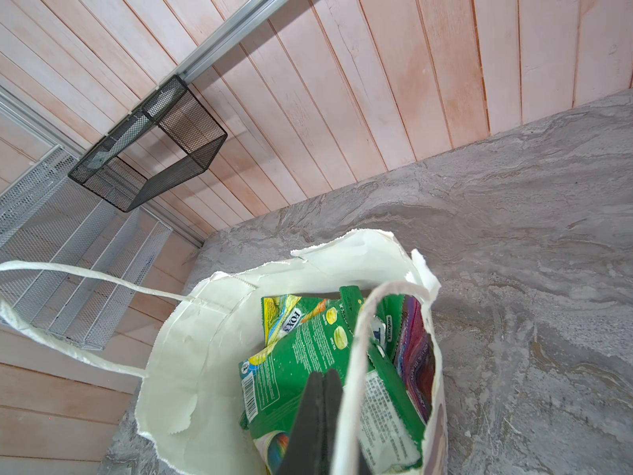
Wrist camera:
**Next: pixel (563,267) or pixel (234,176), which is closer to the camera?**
Pixel (563,267).

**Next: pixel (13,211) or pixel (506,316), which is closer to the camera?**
That would be pixel (506,316).

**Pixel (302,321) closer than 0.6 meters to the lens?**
yes

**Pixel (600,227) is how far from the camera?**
Somewhere near 0.326 meters.

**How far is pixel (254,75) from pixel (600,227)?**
That's roughly 0.580 meters.

